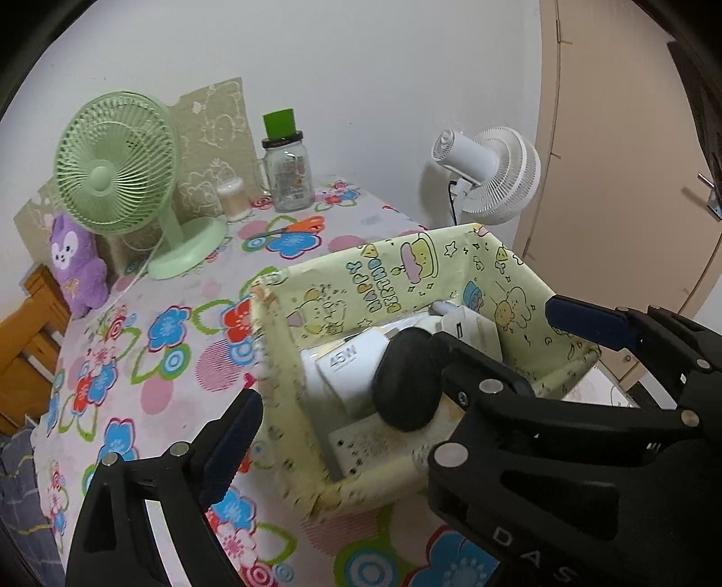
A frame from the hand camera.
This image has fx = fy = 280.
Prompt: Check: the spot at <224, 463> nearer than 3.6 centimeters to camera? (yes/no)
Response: no

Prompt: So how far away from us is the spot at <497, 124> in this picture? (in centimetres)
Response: 70.8 centimeters

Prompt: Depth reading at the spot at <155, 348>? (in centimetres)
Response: 27.9 centimeters

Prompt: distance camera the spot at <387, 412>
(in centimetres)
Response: 16.1 centimeters

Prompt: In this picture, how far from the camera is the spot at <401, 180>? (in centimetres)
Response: 70.9 centimeters

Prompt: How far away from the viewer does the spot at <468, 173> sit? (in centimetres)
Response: 59.1 centimeters

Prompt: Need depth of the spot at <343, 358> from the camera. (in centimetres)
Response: 20.2 centimeters

